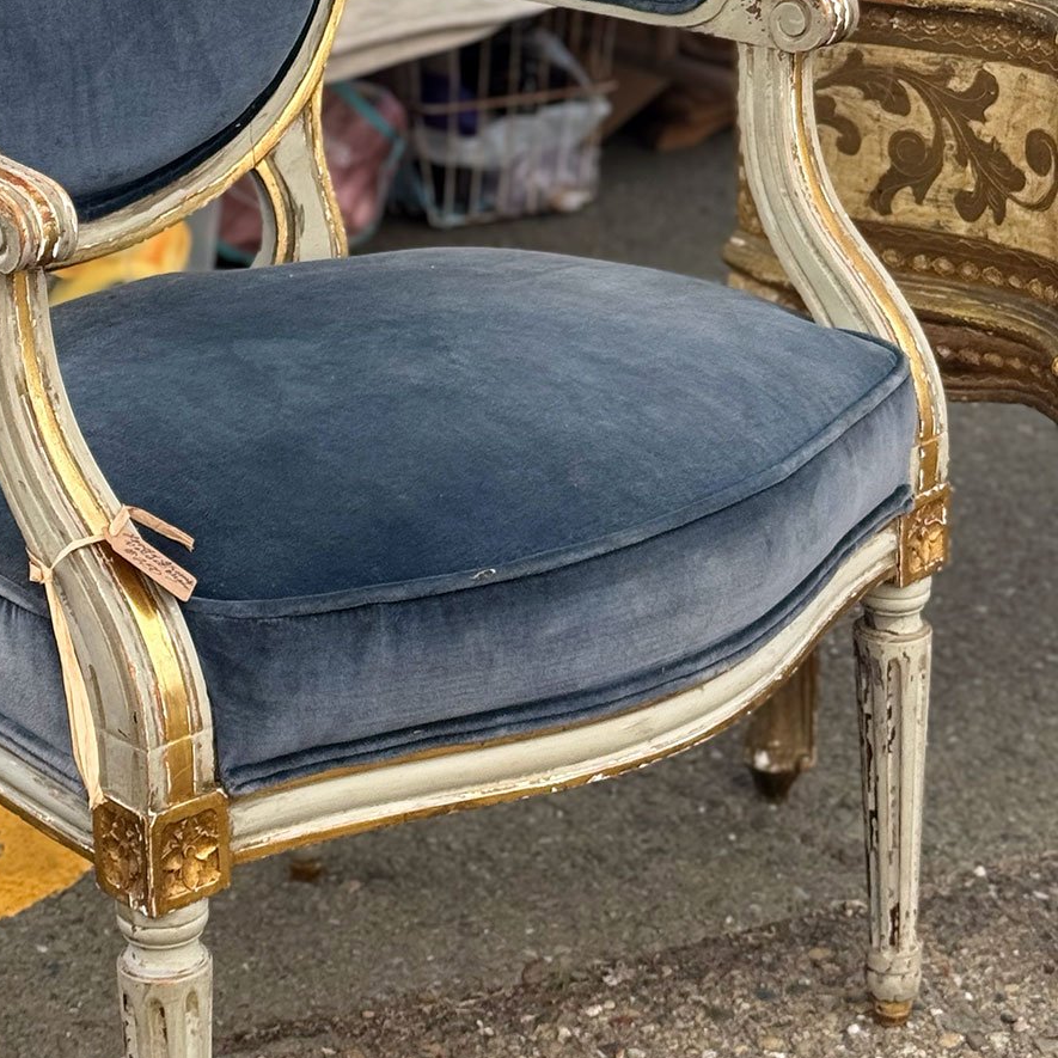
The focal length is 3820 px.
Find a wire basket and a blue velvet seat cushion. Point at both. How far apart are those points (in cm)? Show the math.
Wire basket: at (506, 123), depth ~ 375.4 cm
Blue velvet seat cushion: at (407, 495), depth ~ 223.1 cm
Gap in the image plane ~ 24.0 cm
Depth gap = 375.4 - 223.1 = 152.3 cm
Straight-line distance = sqrt(gap in the image plane**2 + depth gap**2) = sqrt(24.0**2 + 152.3**2) = 154.2 cm
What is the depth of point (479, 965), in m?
2.642
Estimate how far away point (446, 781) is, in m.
2.248
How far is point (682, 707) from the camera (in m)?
2.307
